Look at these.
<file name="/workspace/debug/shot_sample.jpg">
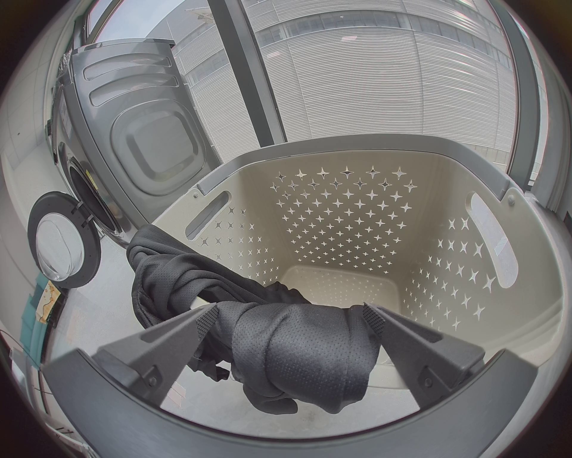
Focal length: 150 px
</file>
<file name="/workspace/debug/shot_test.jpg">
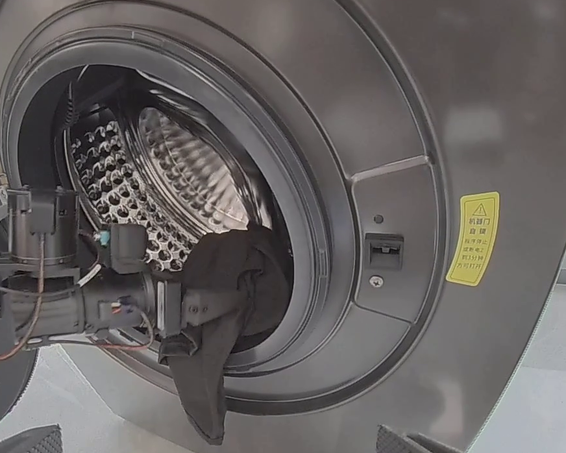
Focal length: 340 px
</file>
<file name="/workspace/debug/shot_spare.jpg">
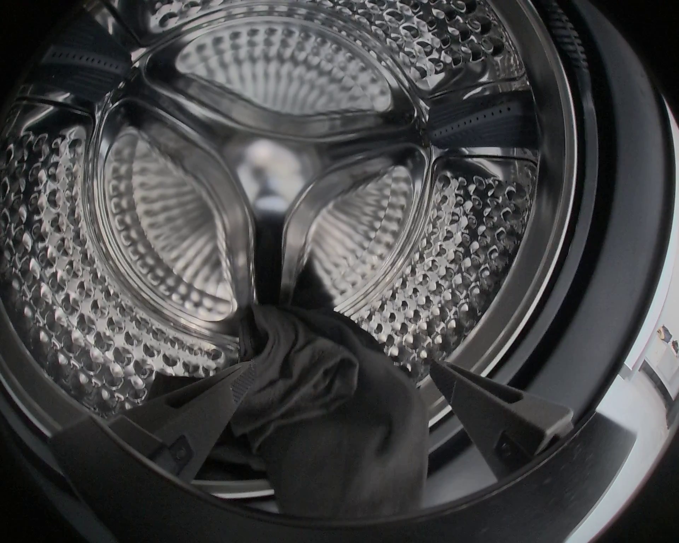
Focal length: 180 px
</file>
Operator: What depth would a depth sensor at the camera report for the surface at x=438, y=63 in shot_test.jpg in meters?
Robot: 0.134
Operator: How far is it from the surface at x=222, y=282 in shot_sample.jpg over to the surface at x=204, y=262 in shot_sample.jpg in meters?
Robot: 0.030
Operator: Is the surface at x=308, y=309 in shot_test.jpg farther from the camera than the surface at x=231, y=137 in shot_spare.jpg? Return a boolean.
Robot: True
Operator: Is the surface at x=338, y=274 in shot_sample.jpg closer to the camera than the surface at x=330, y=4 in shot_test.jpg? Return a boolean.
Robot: False
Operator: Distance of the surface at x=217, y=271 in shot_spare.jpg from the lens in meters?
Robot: 0.221
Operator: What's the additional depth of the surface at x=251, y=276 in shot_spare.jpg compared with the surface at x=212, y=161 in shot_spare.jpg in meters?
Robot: 0.077
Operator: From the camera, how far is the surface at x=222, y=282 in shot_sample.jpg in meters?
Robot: 0.140
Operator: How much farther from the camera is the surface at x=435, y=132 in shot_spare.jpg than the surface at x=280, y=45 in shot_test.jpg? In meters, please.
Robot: 0.026
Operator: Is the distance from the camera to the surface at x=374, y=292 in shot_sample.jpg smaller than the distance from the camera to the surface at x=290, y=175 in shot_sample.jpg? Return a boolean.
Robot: False
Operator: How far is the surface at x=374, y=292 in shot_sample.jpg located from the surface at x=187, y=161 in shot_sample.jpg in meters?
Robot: 0.653
